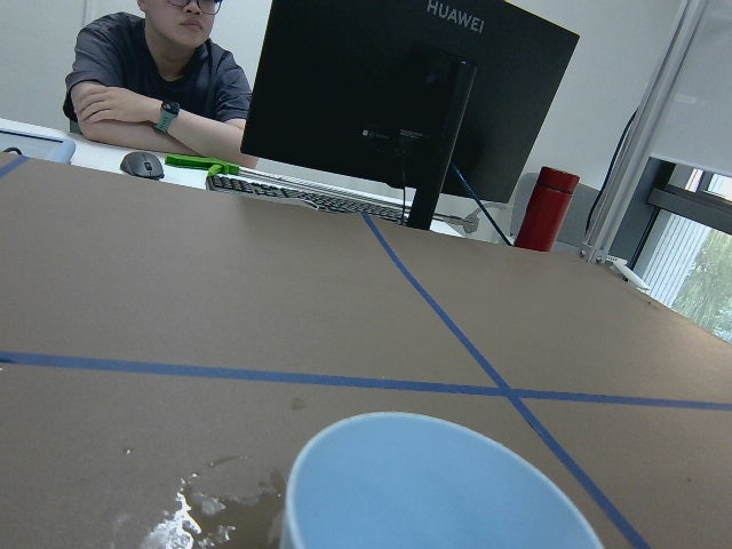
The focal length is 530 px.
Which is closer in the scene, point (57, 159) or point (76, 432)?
point (76, 432)

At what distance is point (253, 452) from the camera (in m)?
0.248

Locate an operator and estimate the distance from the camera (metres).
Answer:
[156, 86], 1.185 metres

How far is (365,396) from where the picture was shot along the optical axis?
0.317m

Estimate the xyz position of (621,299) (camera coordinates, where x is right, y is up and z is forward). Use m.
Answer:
(0.327, -0.034, 0.676)

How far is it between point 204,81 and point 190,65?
43 mm

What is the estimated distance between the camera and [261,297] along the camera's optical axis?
0.405 metres

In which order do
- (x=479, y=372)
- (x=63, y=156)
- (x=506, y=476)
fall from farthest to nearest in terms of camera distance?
1. (x=63, y=156)
2. (x=479, y=372)
3. (x=506, y=476)

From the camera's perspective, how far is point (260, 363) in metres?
0.320

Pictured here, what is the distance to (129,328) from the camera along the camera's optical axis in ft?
1.047

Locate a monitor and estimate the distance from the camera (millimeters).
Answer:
[400, 90], 796 millimeters

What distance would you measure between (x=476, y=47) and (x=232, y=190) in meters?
0.499

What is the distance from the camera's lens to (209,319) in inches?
13.96

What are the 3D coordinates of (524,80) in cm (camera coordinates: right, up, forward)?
(26.3, 32.0, 87.9)

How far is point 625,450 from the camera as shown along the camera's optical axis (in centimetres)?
33.7

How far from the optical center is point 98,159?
1.019 metres

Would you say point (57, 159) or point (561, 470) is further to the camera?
point (57, 159)

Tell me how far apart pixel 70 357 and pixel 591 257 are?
0.742 m

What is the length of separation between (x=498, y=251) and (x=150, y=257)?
483 millimetres
